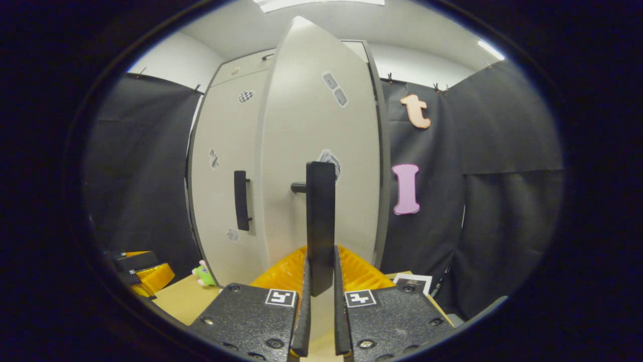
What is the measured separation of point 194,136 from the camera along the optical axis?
21.2cm

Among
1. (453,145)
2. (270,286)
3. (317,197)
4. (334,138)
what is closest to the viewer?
(270,286)

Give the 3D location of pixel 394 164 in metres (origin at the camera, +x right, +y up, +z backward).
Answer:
(0.233, 0.075, -0.485)

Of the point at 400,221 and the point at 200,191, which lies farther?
the point at 400,221

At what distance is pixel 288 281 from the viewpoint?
83 mm

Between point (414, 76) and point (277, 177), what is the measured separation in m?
0.767

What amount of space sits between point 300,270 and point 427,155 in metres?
0.554

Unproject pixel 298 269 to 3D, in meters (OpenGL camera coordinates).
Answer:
(-0.017, -0.069, -0.100)

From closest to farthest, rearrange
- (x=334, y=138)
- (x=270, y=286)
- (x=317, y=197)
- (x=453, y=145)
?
(x=270, y=286) → (x=317, y=197) → (x=334, y=138) → (x=453, y=145)

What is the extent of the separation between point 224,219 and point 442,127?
0.710 m

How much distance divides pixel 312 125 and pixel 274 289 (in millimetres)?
158

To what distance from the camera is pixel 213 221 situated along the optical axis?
21.1cm

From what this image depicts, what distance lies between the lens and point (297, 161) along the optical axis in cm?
14.9

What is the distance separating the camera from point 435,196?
18.02 inches

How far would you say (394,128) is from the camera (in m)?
0.481

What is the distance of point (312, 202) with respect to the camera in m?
0.111

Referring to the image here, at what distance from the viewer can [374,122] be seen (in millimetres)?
165

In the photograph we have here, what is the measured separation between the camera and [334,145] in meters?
0.156

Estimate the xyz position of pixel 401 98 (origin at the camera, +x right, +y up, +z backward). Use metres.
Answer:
(0.301, 0.375, -0.475)

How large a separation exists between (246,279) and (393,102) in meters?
0.717

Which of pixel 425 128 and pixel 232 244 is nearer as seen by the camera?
pixel 232 244

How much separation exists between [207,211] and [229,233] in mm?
58

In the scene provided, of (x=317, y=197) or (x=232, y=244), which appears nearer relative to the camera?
(x=317, y=197)
